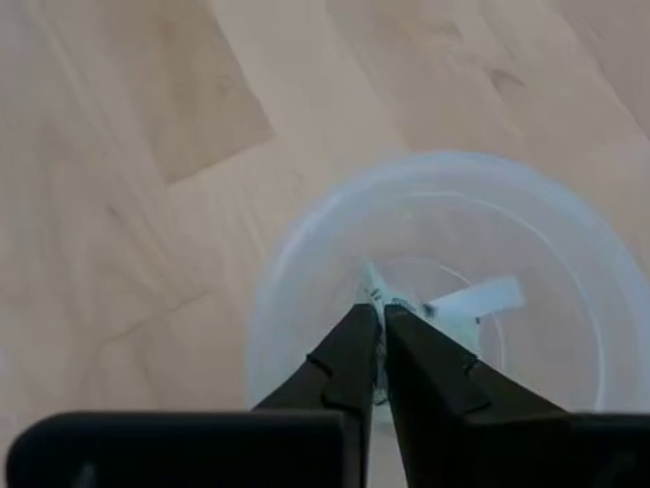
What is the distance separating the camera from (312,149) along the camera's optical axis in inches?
6.95

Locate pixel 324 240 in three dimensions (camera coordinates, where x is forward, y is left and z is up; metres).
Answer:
(0.167, 0.000, 0.001)

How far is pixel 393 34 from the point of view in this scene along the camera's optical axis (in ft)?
0.62

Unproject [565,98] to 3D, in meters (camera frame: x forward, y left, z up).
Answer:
(0.182, -0.102, 0.062)

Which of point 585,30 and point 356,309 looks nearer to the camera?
point 356,309

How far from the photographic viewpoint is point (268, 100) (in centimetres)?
18.2

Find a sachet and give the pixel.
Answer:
[374, 288]

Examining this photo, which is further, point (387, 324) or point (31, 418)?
point (31, 418)

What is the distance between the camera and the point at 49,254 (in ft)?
0.55

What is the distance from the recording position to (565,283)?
6.41 inches

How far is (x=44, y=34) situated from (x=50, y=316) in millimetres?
122

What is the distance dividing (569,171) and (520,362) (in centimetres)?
7.9

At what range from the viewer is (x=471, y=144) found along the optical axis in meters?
0.18

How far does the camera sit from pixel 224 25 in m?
0.19

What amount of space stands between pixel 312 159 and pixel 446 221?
0.06 metres

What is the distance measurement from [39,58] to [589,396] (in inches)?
10.10

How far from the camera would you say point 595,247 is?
0.536 ft
